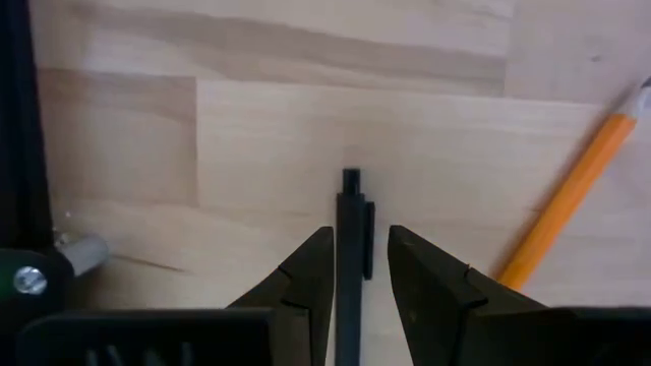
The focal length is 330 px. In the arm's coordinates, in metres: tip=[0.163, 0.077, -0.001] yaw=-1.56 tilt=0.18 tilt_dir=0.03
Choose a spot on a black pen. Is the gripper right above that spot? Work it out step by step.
Black pen: pixel (350, 234)
Going straight down, the gripper lands at: (356, 235)
Error right in the image ≈ -0.002 m
Error up in the image ≈ 0.001 m
Image right, in the arm's axes = (cos(yaw), sin(yaw)) = (cos(-1.56), sin(-1.56)) = (0.011, -1.000)
Image up, in the arm's axes = (-sin(yaw), cos(yaw)) = (1.000, 0.011)
Move = error right × image right + error up × image up = -0.002 × (0.011, -1.000) + 0.001 × (1.000, 0.011) = (0.001, 0.002) m
Goal = tip + move = (0.163, 0.077) + (0.001, 0.002) = (0.164, 0.079) m
Distance to move = √(0.001² + 0.002²) = 0.002 m
Lined up (within 0.02 m)? 0.002 < 0.02, so yes
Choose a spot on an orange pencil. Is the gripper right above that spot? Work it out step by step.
Orange pencil: pixel (570, 198)
Going straight down, the gripper lands at: (356, 235)
Error right in the image ≈ 0.075 m
Error up in the image ≈ 0.014 m
Image right, in the arm's axes = (cos(yaw), sin(yaw)) = (cos(-1.56), sin(-1.56)) = (0.011, -1.000)
Image up, in the arm's axes = (-sin(yaw), cos(yaw)) = (1.000, 0.011)
Move = error right × image right + error up × image up = 0.075 × (0.011, -1.000) + 0.014 × (1.000, 0.011) = (0.015, -0.075) m
Goal = tip + move = (0.163, 0.077) + (0.015, -0.075) = (0.178, 0.002) m
Distance to move = √(0.015² + (-0.075)²) = 0.076 m
Lined up (within 0.02 m)? 0.076 ≥ 0.02, so no
